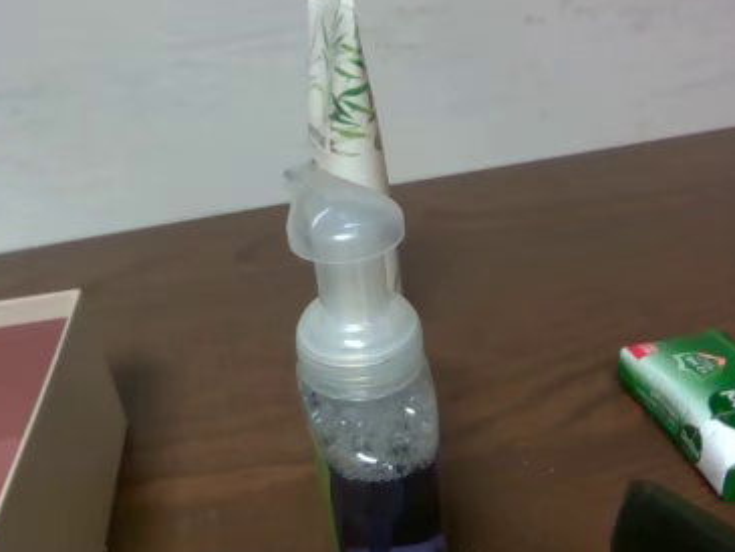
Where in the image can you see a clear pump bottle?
(367, 436)

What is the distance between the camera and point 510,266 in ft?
1.60

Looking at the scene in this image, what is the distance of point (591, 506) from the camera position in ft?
0.99

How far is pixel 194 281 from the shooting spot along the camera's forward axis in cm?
50.4

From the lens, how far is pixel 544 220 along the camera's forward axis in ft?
1.79

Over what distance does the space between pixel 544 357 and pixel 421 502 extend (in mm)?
202

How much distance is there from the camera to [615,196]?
573 mm

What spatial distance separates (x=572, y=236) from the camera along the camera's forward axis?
1.704ft

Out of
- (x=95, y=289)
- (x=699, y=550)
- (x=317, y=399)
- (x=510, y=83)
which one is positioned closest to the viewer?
(x=699, y=550)

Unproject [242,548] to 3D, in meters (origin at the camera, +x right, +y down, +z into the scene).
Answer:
(-0.057, 0.124, 0.289)

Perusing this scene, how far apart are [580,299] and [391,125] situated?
0.24 metres

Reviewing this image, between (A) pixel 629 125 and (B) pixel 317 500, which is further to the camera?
(A) pixel 629 125

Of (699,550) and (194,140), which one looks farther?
(194,140)

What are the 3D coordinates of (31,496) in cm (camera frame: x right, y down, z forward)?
(-12.1, 7.9, 22.0)

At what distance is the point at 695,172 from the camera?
602 mm

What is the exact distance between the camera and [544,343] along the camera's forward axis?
40.6cm

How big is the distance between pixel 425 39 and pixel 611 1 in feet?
0.52
